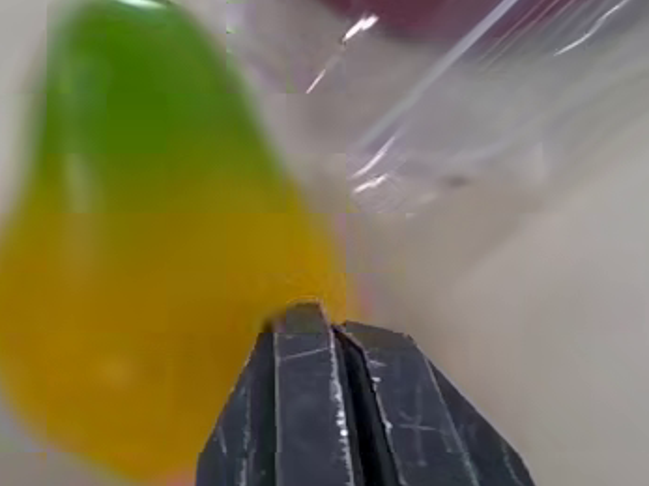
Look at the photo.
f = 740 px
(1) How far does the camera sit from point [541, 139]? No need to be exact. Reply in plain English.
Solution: In this image, the depth of point [541, 139] is roughly 16 centimetres.
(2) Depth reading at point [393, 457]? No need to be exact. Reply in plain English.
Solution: Relative to the camera, point [393, 457] sits at a depth of 7 centimetres.
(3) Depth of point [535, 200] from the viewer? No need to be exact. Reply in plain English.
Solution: The camera sees point [535, 200] at a depth of 16 centimetres.
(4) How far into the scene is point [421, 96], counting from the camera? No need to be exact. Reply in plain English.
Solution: The depth of point [421, 96] is 18 centimetres.
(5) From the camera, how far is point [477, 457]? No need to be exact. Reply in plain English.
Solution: The z-distance from the camera to point [477, 457] is 7 centimetres.
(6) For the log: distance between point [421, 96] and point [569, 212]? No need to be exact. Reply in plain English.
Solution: Going straight from point [421, 96] to point [569, 212] covers 4 centimetres.
